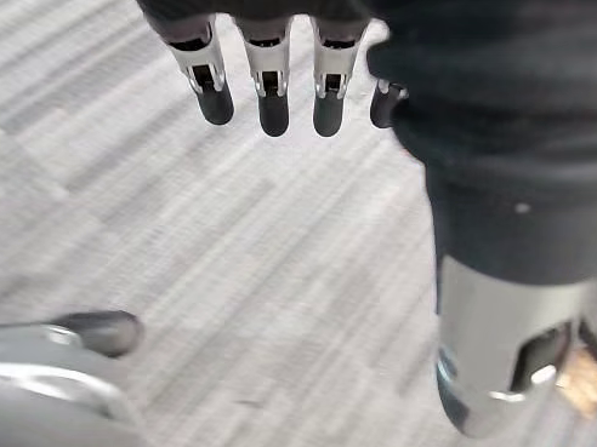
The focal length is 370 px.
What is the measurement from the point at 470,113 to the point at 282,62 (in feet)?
0.379

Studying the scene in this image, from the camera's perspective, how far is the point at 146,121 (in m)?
0.575

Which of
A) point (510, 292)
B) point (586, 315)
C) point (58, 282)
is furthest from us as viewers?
point (586, 315)

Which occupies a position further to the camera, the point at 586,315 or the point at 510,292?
the point at 586,315

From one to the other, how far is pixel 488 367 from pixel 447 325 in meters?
0.012

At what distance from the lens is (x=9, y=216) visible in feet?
1.654

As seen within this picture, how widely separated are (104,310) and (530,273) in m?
0.543

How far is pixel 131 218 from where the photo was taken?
53.8cm

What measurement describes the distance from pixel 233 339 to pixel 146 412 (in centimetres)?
13.7

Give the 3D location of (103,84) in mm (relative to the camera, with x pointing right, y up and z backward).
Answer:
(-299, 215, -574)

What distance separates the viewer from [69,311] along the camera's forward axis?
1.618 feet

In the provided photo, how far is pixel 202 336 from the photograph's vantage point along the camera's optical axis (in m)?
0.524

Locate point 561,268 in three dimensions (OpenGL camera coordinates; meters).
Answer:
(0.044, -0.007, -0.060)

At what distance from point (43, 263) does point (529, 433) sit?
83.3cm

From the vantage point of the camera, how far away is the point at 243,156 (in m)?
0.601

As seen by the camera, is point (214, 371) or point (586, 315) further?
point (586, 315)

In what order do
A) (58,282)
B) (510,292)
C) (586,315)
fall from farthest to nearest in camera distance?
(586,315) → (58,282) → (510,292)

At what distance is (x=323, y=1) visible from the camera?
0.272 feet

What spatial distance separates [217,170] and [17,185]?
26.6 centimetres

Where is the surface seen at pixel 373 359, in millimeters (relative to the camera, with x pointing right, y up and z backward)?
(120, -216, -583)

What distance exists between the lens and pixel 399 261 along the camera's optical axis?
2.085 feet

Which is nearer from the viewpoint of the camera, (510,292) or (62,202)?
(510,292)

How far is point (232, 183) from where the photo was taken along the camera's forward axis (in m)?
0.586
